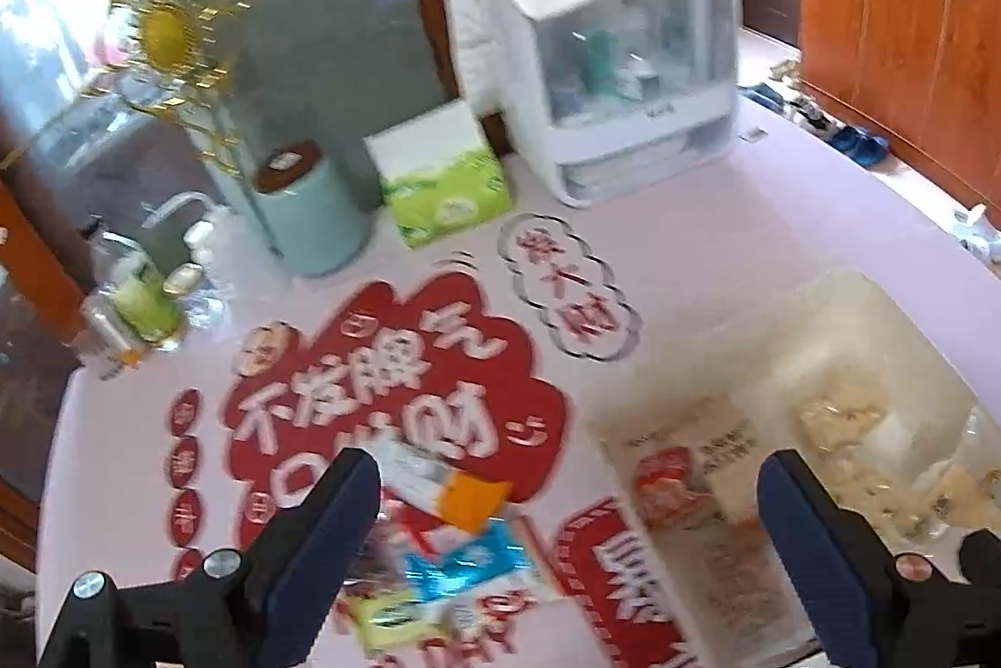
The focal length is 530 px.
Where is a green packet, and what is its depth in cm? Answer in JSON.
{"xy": [444, 182], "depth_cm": 55.1}
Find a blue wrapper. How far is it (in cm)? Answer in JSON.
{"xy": [491, 556], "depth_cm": 31.3}
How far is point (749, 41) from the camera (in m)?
2.547
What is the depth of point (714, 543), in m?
0.288
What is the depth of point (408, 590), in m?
0.322
